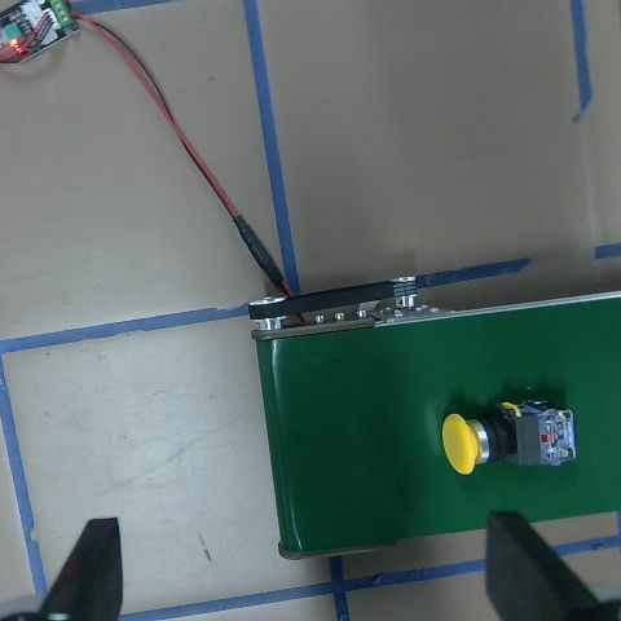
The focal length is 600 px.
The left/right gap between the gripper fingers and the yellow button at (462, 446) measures 13 cm to the right.
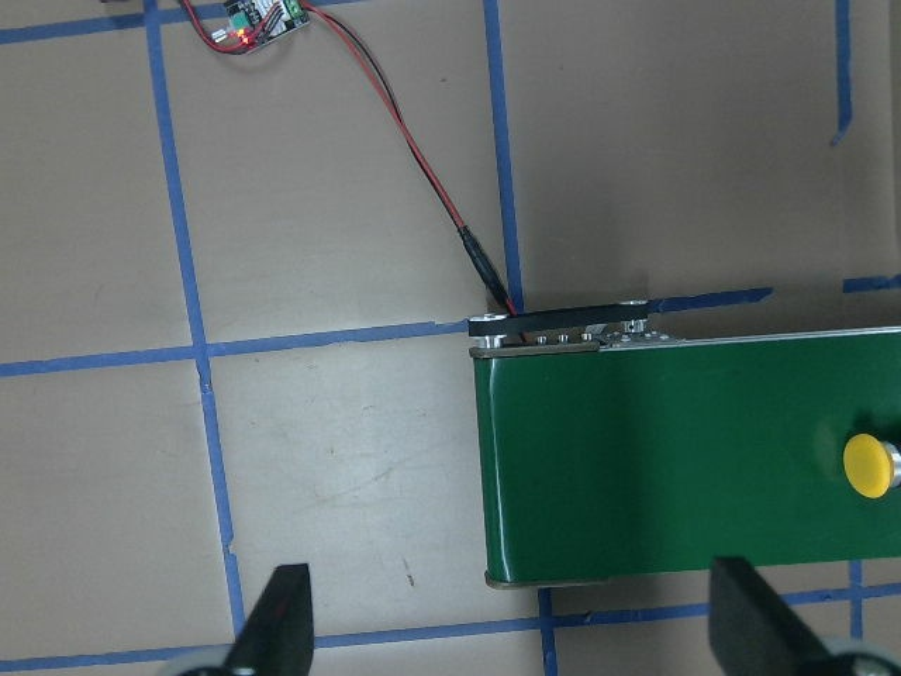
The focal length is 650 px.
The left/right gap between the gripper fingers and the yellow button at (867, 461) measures 25 cm to the right.
